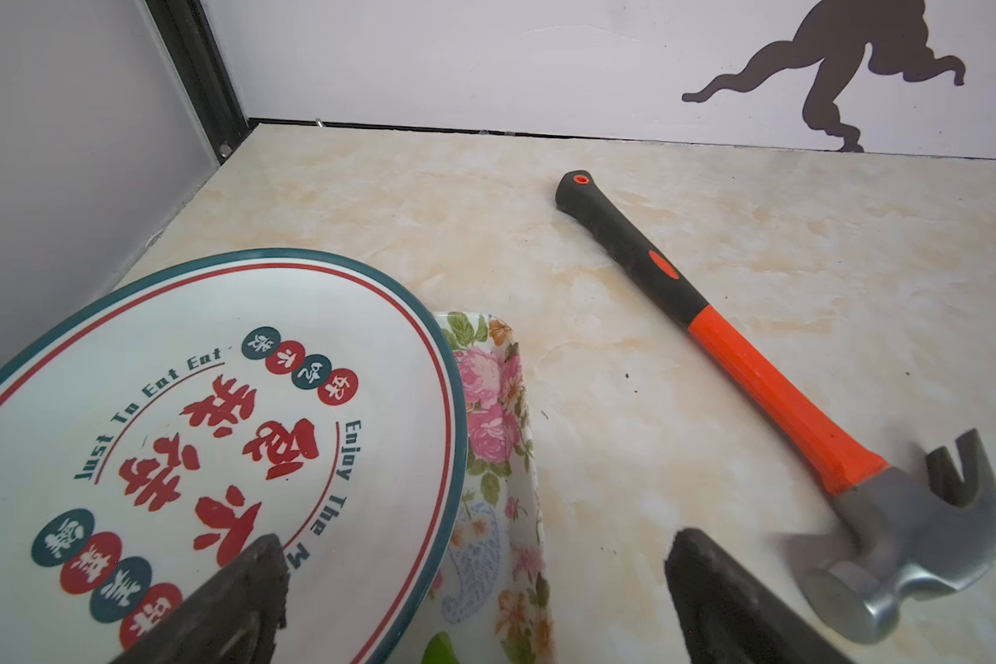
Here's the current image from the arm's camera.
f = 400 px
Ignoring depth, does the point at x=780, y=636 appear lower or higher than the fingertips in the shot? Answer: lower
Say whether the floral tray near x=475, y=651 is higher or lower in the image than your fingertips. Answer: lower
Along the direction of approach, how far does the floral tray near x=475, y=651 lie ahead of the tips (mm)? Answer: 8
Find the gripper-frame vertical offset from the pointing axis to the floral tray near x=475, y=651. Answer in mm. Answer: down 54
